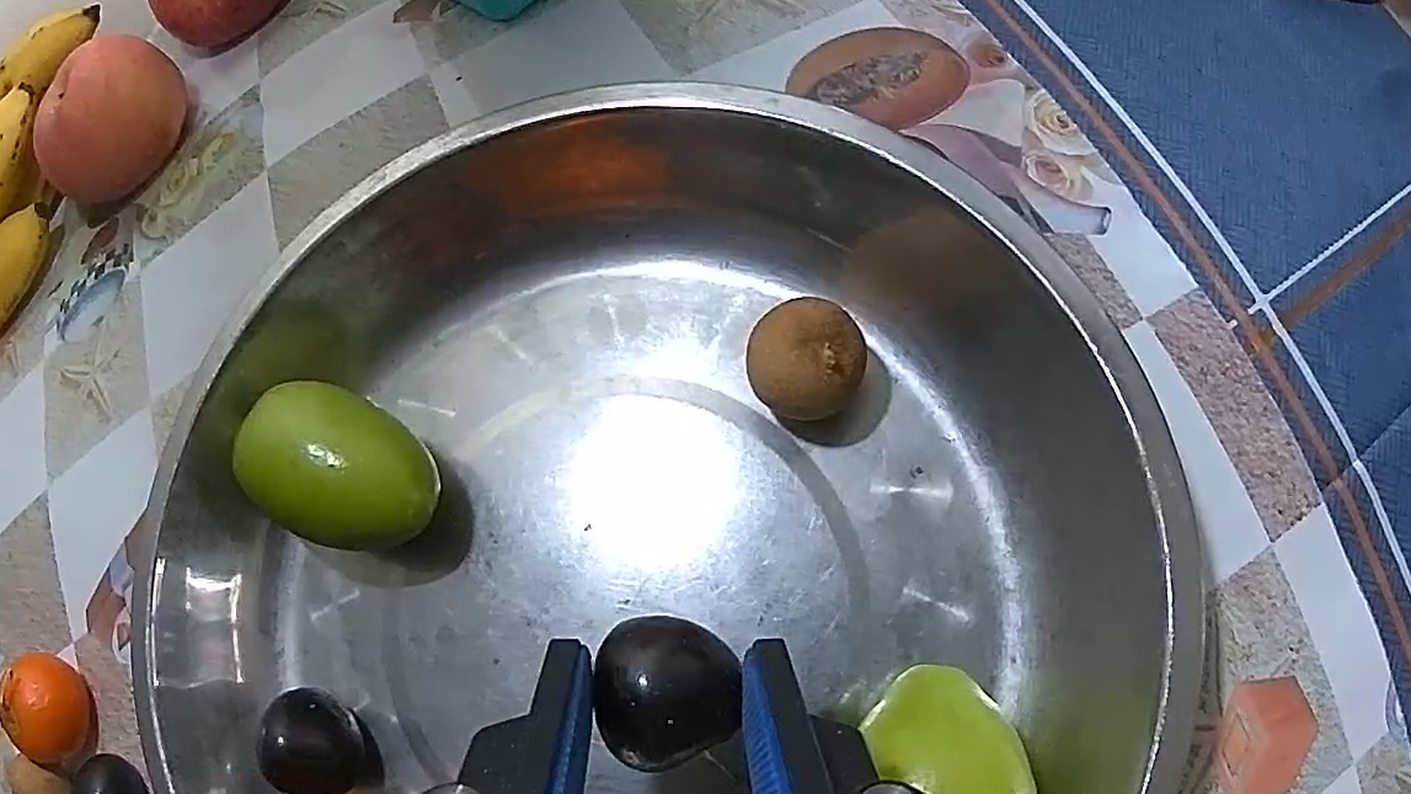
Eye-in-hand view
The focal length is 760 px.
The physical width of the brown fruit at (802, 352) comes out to 2.5cm.
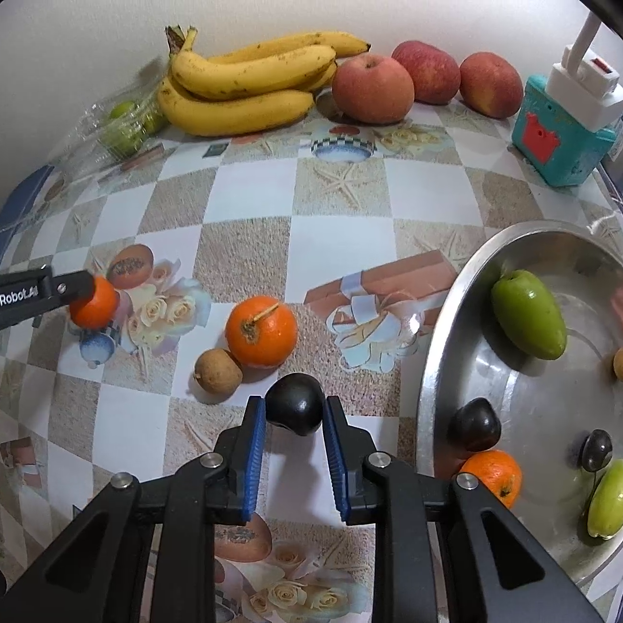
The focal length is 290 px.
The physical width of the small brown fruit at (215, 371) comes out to 2.5cm.
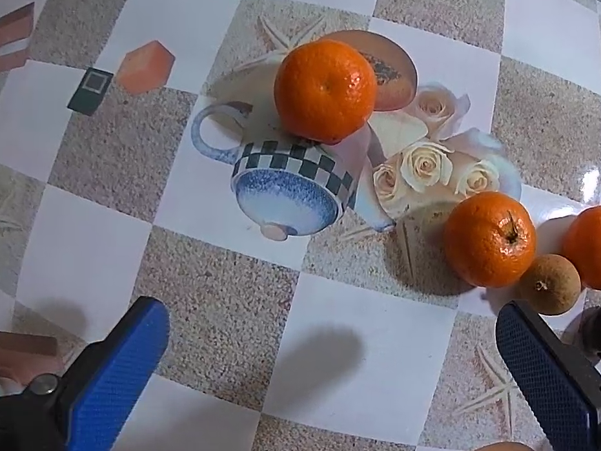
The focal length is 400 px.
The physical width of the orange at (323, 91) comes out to 3.8cm.
